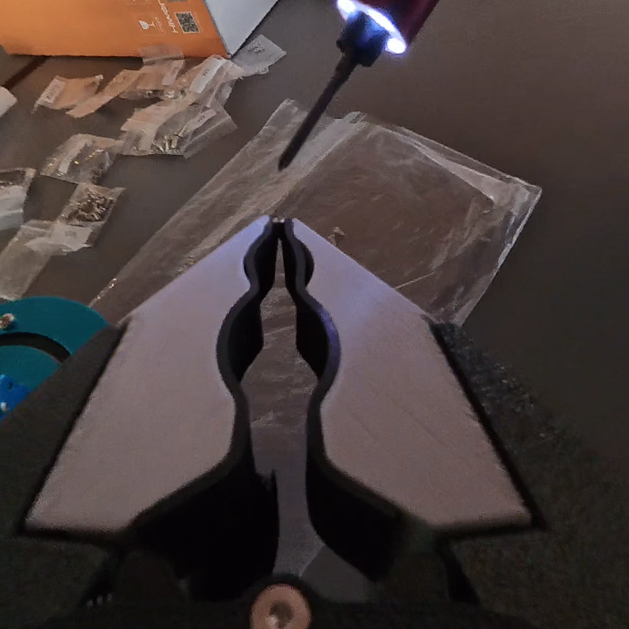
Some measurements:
Check which of the spot at 267,287 and the spot at 281,149 is farther from the camera.
[1] the spot at 267,287 [2] the spot at 281,149
[2]
For the spot at 304,43 and the spot at 133,358, whose distance to the camera is larger?
[1] the spot at 304,43 [2] the spot at 133,358
[1]
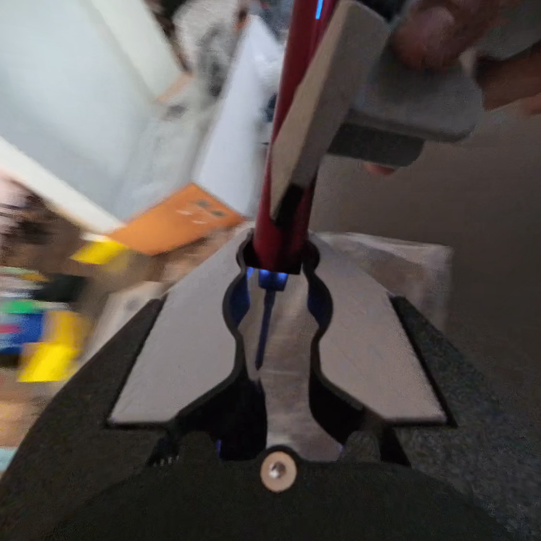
Check which of the spot at 178,304 and the spot at 60,428 is farther from the camera.
[1] the spot at 60,428 [2] the spot at 178,304
[2]
For the spot at 504,14 and the spot at 130,211, whose distance to the camera is larger?
[1] the spot at 504,14 [2] the spot at 130,211
[2]
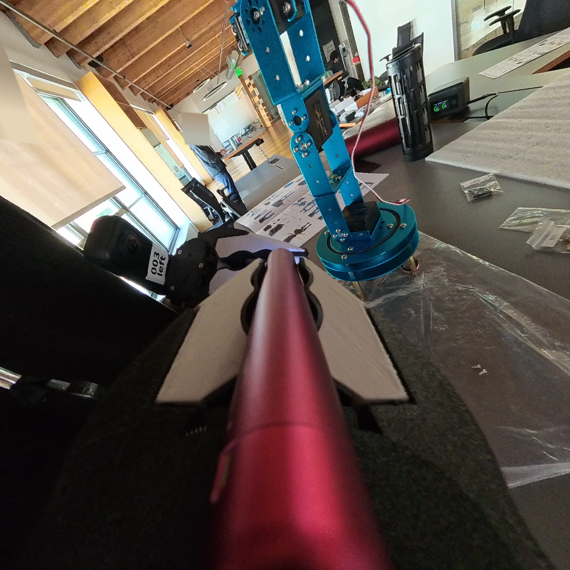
Check which of the spot at 277,92 and the slim red electric screwdriver at 277,416 is farther from the camera.
[1] the spot at 277,92 [2] the slim red electric screwdriver at 277,416
[1]
For the spot at 129,207 and the spot at 44,318, whose distance to the camera is larger?
[1] the spot at 129,207 [2] the spot at 44,318
[1]
